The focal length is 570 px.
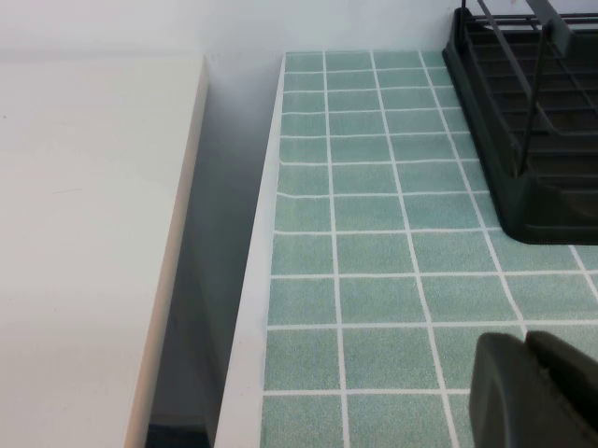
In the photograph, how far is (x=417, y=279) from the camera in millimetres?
422

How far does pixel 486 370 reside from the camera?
0.352ft

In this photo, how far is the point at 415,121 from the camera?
0.591 meters

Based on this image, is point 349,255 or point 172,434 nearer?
point 349,255

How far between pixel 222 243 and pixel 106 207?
386mm

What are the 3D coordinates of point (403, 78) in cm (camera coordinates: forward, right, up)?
(66.3, 11.8, 17.5)

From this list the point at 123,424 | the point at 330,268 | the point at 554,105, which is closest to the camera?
the point at 123,424

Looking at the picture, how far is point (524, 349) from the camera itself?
0.103 m

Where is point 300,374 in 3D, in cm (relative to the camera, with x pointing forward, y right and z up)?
(36.1, -0.1, -9.2)

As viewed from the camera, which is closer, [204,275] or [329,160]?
[329,160]

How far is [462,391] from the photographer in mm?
349

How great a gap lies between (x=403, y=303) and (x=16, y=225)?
12.57 inches

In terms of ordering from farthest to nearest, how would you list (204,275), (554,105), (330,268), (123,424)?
(204,275)
(554,105)
(330,268)
(123,424)

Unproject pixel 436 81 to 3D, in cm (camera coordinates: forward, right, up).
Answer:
(65.6, 15.5, 17.0)

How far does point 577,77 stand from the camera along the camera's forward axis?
591 mm

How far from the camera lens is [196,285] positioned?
2.910ft

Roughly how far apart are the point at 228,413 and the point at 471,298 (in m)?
0.187

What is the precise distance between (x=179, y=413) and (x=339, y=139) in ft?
2.140

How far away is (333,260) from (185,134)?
232 mm

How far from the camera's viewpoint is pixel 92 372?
0.360 metres

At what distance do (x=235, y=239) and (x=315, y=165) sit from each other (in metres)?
0.360

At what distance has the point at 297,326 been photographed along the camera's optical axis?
390 mm

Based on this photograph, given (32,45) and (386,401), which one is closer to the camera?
(386,401)
